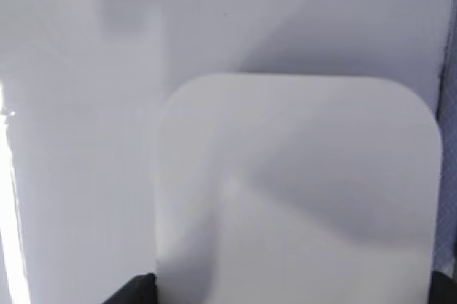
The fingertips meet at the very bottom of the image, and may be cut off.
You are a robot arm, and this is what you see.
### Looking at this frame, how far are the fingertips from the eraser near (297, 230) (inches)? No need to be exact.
1

